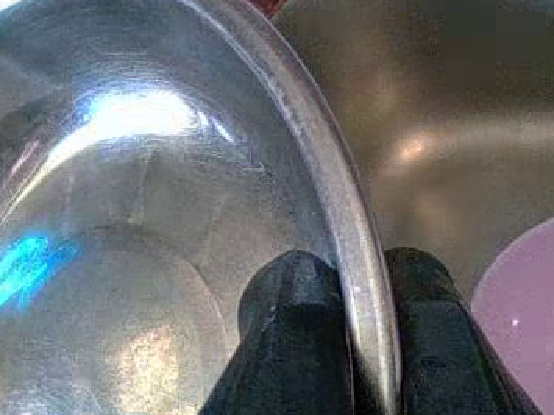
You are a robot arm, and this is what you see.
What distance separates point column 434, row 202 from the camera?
Point column 434, row 202 sits about 37.3 cm away.

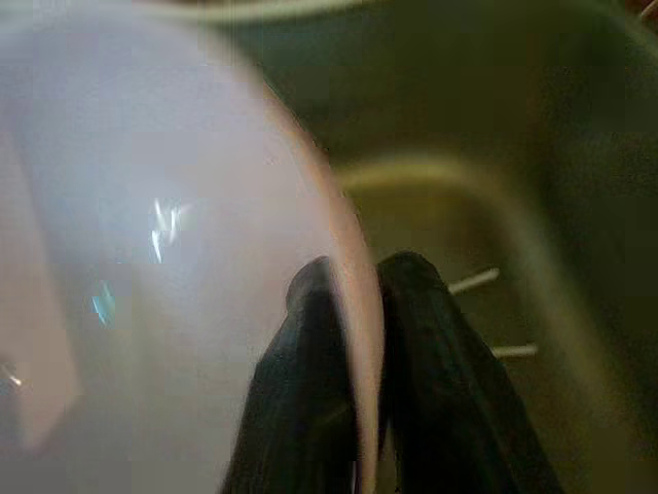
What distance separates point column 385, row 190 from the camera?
Point column 385, row 190 sits about 31.1 cm away.

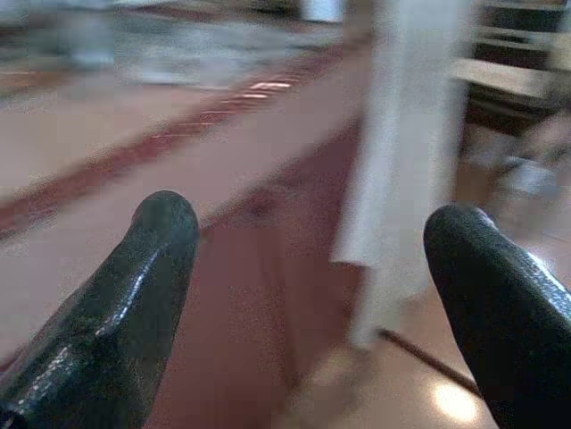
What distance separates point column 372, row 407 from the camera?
Point column 372, row 407 sits about 81.9 cm away.

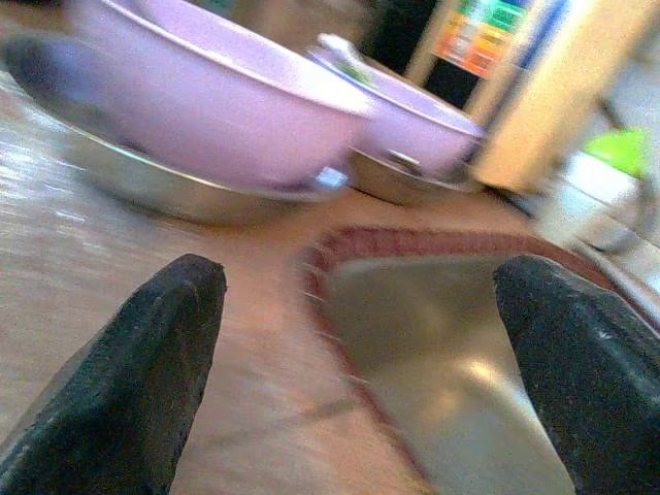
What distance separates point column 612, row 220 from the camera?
Point column 612, row 220 sits about 41.5 cm away.

